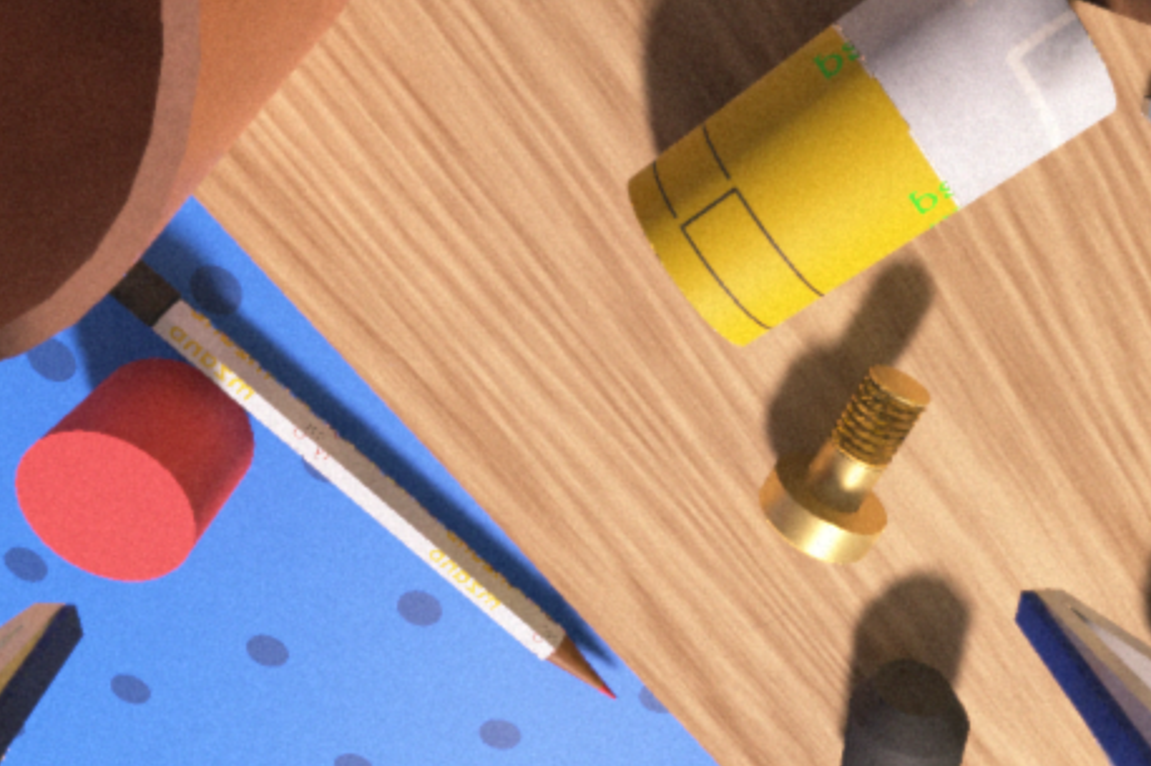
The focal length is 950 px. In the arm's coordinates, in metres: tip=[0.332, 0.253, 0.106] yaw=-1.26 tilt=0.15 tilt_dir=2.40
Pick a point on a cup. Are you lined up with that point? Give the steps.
Cup: at (84, 76)
Where the gripper would land: (605, 304)
Offset right in the image ~ -0.079 m
Offset up in the image ~ 0.044 m
Image right, in the arm's axes = (cos(yaw), sin(yaw)) = (cos(-1.26), sin(-1.26)) = (0.306, -0.952)
Image up, in the arm's axes = (-sin(yaw), cos(yaw)) = (0.952, 0.306)
Move = offset right * image right + offset up * image up = -0.079 * (0.306, -0.952) + 0.044 * (0.952, 0.306) = (0.018, 0.089) m
Target = tip + move = (0.332, 0.253) + (0.018, 0.089) = (0.350, 0.342) m
Distance to move = sqrt(0.018**2 + 0.089**2) = 0.091 m
Lined up (within 0.02 m)? 0.091 >= 0.02, so no
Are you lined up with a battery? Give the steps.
Battery: at (873, 131)
Where the gripper would land: (605, 304)
Offset right in the image ~ 0.037 m
Offset up in the image ~ 0.042 m
Image right, in the arm's axes = (cos(yaw), sin(yaw)) = (cos(-1.26), sin(-1.26)) = (0.306, -0.952)
Image up, in the arm's axes = (-sin(yaw), cos(yaw)) = (0.952, 0.306)
Move = offset right * image right + offset up * image up = 0.037 * (0.306, -0.952) + 0.042 * (0.952, 0.306) = (0.051, -0.022) m
Target = tip + move = (0.332, 0.253) + (0.051, -0.022) = (0.383, 0.231) m
Distance to move = sqrt(0.051**2 + (-0.022)**2) = 0.056 m
Lined up (within 0.02 m)? 0.056 >= 0.02, so no
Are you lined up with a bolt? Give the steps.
Bolt: at (845, 470)
Where the gripper would land: (605, 304)
Offset right in the image ~ 0.045 m
Offset up in the image ~ -0.023 m
Image right, in the arm's axes = (cos(yaw), sin(yaw)) = (cos(-1.26), sin(-1.26)) = (0.306, -0.952)
Image up, in the arm's axes = (-sin(yaw), cos(yaw)) = (0.952, 0.306)
Move = offset right * image right + offset up * image up = 0.045 * (0.306, -0.952) + (-0.023) * (0.952, 0.306) = (-0.008, -0.050) m
Target = tip + move = (0.332, 0.253) + (-0.008, -0.050) = (0.324, 0.203) m
Distance to move = sqrt((-0.008)**2 + (-0.050)**2) = 0.051 m
Lined up (within 0.02 m)? 0.051 >= 0.02, so no
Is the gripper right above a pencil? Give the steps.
Pencil: at (345, 468)
Where the gripper would land: (605, 304)
Offset right in the image ~ -0.051 m
Offset up in the image ~ -0.036 m
Image right, in the arm's axes = (cos(yaw), sin(yaw)) = (cos(-1.26), sin(-1.26)) = (0.306, -0.952)
Image up, in the arm's axes = (-sin(yaw), cos(yaw)) = (0.952, 0.306)
Move = offset right * image right + offset up * image up = -0.051 * (0.306, -0.952) + (-0.036) * (0.952, 0.306) = (-0.050, 0.038) m
Target = tip + move = (0.332, 0.253) + (-0.050, 0.038) = (0.282, 0.291) m
Distance to move = sqrt((-0.050)**2 + 0.038**2) = 0.063 m
Lined up (within 0.02 m)? 0.063 >= 0.02, so no
